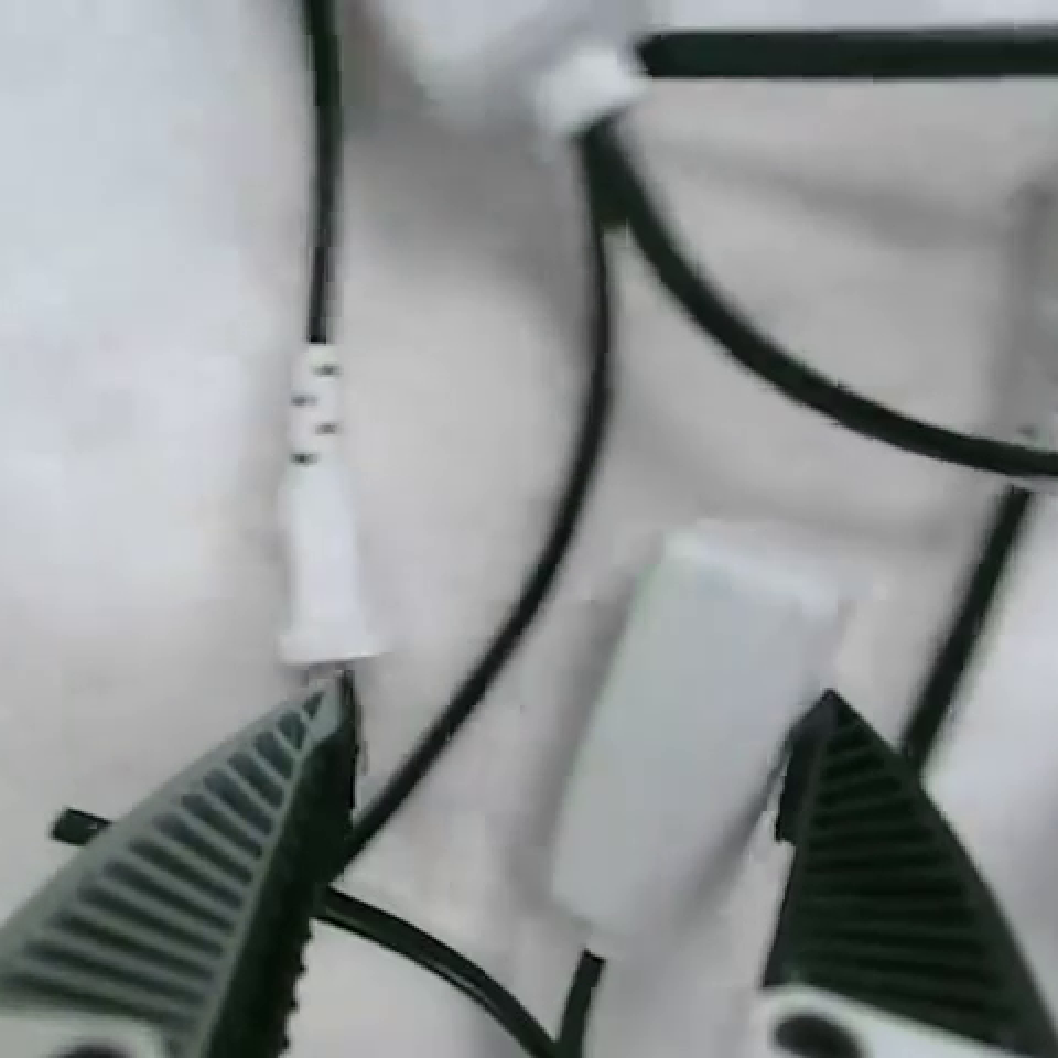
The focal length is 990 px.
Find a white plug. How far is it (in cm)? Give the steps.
Position in the image: (329, 622)
Endpoints: (293, 387), (332, 660)
Span in the image = sqrt((332 - 293)**2 + (660 - 387)**2) = 276 px
True span ~ 3.9 cm
Distance from the camera = focal length * true span / span in the image = 990 * 3.9 / 276 = 14.0 cm
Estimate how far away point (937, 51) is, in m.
0.11
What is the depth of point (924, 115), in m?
0.12
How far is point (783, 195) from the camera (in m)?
0.12
